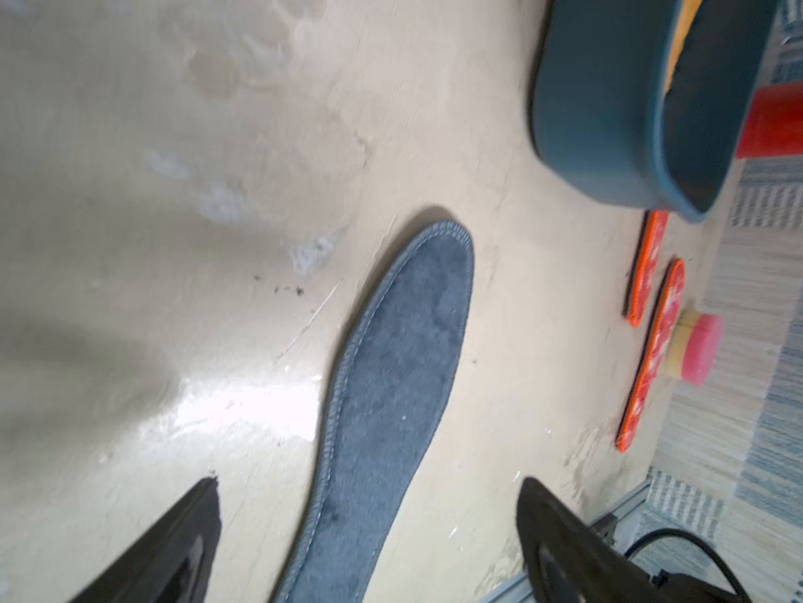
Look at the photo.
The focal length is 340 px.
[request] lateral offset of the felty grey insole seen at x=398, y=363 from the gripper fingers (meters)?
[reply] right 0.013m
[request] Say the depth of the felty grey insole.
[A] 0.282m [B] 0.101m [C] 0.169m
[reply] C
